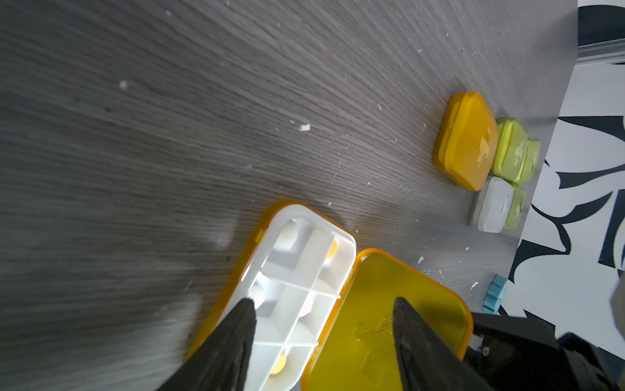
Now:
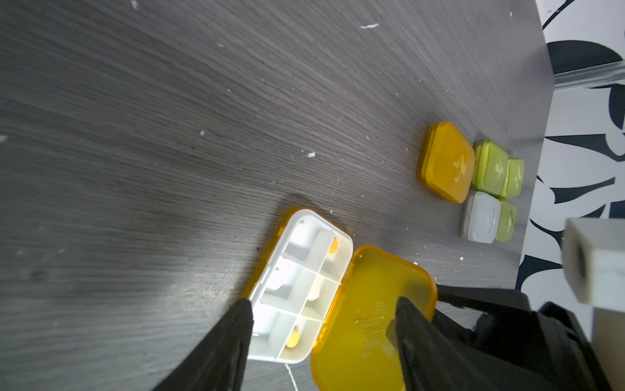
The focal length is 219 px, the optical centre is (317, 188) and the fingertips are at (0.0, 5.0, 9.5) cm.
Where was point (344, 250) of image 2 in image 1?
[345, 253]
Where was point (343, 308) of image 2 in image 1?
[340, 319]
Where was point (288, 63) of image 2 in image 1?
out of view
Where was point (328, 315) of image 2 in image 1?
[322, 333]
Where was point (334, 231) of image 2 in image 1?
[332, 232]
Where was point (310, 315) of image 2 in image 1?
[299, 339]
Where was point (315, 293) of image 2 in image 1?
[308, 308]
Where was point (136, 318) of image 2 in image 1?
out of view
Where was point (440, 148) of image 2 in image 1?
[464, 125]
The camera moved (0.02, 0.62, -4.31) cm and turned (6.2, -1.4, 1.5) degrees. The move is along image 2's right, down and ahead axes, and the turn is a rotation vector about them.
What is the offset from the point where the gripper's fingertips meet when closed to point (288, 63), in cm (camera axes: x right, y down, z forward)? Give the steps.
Same point in image 1: out of view, so can't triangulate
Depth ≈ 14.5 cm
Right of the camera ≈ -2.0 cm
Down from the camera ≈ -7.8 cm
From the fingertips = (right, down, depth) - fingertips = (-2.0, -7.8, 14.5) - (0.0, 5.0, 9.5) = (-2.0, -12.8, 5.0) cm
Between the fingers? no
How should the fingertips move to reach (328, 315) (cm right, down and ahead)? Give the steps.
Same point in image 1: (322, 333)
Lens distortion: small
Corrected for the turn = (322, 333) rotated by (-6.2, 1.4, -1.5) degrees = (332, 370)
Disparity in y = 370 - 315 = 55 px
Pixels from centre = 370 - 188 = 182 px
Depth = (focal length * move down - pixels from centre * move ahead) / disparity = (219 * 0.62 - 182 * (-4.31)) / 55 = (135.78 - (-784.42)) / 55 = 920.2 / 55 = 16.7 cm
Right of the camera ≈ 0.8 cm
Down from the camera ≈ 9.1 cm
From the fingertips = (right, down, depth) - fingertips = (0.8, 9.1, 16.7) - (0.0, 5.0, 9.5) = (0.8, 4.1, 7.2) cm
Between the fingers? no
